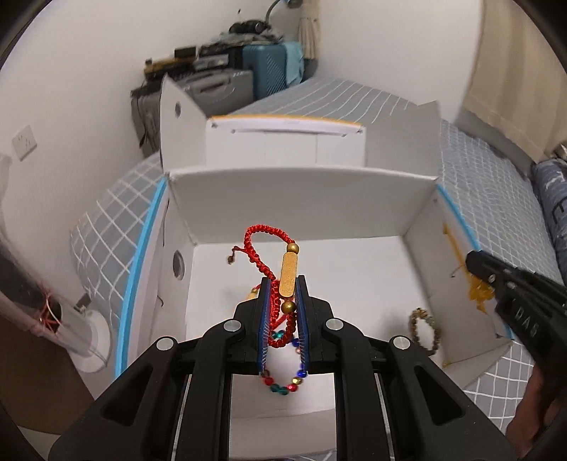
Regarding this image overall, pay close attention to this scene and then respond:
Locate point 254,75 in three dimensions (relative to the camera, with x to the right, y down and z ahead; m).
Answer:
(-0.115, -0.665, 0.746)

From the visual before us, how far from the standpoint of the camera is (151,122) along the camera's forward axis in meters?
0.539

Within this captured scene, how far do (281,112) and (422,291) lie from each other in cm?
68.1

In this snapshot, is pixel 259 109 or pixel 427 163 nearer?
pixel 427 163

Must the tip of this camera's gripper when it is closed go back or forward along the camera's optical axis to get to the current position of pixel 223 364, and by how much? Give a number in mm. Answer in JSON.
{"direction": "back", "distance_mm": 75}

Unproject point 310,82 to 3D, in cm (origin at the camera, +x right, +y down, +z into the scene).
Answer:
(14.6, -75.6, 90.7)

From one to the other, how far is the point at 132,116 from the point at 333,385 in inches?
37.24

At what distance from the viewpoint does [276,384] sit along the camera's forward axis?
0.182 meters

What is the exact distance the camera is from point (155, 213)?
16.9 centimetres

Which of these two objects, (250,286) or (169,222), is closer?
(169,222)

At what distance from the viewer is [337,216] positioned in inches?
10.73

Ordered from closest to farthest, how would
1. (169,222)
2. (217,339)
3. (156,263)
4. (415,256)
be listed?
1. (217,339)
2. (156,263)
3. (169,222)
4. (415,256)

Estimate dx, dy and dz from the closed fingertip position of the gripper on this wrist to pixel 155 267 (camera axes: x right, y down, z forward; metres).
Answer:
(-0.107, -0.005, 0.030)

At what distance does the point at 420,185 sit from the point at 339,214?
0.118m

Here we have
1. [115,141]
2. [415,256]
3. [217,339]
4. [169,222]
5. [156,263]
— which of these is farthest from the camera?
[115,141]

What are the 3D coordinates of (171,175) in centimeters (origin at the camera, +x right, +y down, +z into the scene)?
(-11.2, -5.8, 19.6)

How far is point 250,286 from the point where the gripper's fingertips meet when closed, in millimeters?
135

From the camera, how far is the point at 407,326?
22.8 centimetres

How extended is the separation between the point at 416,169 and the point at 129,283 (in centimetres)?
37.3

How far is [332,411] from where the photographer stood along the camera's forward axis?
0.167 metres

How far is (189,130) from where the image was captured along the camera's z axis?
275 mm

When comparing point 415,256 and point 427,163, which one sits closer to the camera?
point 427,163

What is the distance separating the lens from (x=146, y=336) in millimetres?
130

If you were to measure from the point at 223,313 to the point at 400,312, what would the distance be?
22.2 cm

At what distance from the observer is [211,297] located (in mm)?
243

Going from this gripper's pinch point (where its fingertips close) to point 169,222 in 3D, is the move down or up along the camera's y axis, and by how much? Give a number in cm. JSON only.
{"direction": "up", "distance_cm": 4.5}

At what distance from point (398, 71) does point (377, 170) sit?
1068 mm
